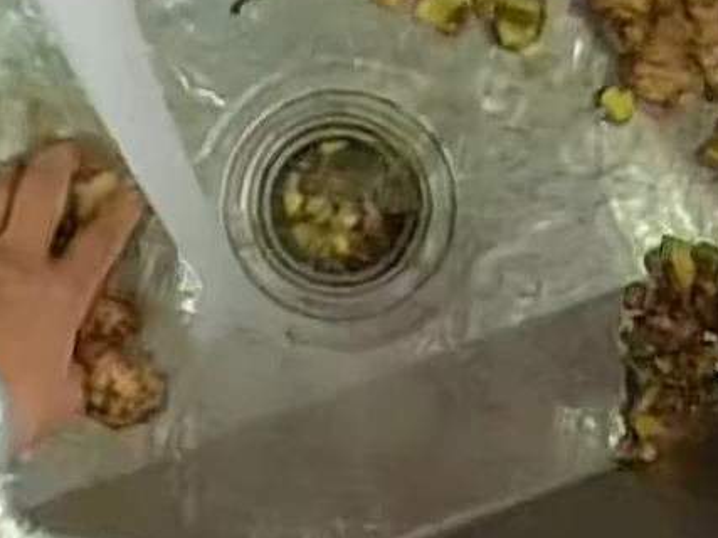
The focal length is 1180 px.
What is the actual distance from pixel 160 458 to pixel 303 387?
2.91 inches

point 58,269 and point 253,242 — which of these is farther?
point 253,242

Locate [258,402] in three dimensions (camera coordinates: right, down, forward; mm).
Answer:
(-48, 65, 586)

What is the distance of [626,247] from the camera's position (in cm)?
58.3

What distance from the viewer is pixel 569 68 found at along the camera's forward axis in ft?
1.877

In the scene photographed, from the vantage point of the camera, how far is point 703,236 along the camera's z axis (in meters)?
0.579

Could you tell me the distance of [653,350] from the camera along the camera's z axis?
58.3 cm

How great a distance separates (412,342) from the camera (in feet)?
1.929

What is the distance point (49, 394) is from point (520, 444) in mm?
226

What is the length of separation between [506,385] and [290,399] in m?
0.107

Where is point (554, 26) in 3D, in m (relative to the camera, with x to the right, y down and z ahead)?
(0.096, -0.120, 0.569)

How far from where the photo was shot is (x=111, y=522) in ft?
1.874

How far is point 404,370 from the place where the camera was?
58.9 centimetres

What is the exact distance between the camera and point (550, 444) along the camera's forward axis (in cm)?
58.0

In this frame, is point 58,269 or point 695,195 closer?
point 58,269

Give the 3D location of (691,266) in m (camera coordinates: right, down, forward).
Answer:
(0.168, -0.001, 0.579)

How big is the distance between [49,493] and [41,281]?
0.382ft

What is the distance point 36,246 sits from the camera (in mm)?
511

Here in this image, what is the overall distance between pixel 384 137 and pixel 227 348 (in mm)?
128

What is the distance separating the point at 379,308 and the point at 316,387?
4.9cm
